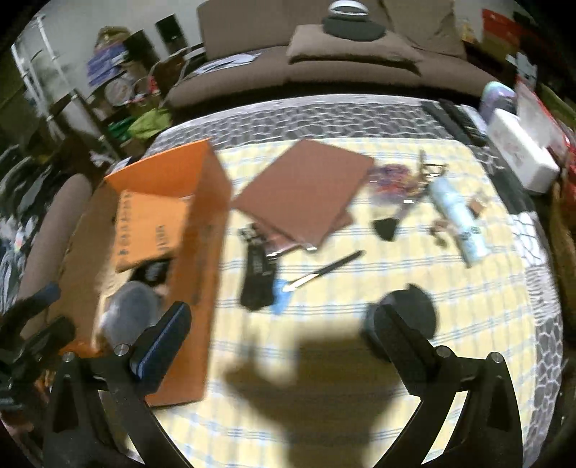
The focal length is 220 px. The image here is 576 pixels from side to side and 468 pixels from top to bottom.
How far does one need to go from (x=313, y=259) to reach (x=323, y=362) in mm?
113

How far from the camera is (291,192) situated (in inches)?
11.13

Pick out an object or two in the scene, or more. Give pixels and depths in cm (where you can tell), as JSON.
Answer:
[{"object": "light blue tube", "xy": [457, 216], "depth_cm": 20.5}, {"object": "black remote", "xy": [257, 270], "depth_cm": 24.4}, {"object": "white box", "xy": [522, 155]}, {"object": "yellow checked tablecloth", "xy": [468, 306], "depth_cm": 17.5}, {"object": "brown notebook", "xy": [306, 187], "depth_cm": 28.2}, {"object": "pen", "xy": [324, 270], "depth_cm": 23.4}]

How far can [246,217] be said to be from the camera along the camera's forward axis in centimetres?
28.8

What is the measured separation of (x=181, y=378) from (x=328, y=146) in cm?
35.6

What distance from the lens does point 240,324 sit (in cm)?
22.0

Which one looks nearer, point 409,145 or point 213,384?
point 213,384

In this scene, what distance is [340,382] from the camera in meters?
0.173

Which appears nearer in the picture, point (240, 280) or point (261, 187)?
point (240, 280)

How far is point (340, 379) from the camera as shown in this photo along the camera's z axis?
0.174m

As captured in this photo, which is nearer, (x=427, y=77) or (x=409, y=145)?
(x=409, y=145)

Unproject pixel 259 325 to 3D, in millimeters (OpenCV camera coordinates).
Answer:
(-24, 90, 217)

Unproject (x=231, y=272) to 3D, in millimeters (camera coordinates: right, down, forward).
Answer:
(-60, 39, 252)

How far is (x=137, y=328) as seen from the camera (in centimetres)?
16.9

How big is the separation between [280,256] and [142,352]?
0.200 m

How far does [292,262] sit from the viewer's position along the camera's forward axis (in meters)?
0.249

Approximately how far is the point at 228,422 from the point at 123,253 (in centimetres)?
21.7

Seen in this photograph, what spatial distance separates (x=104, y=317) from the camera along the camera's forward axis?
18.1 cm
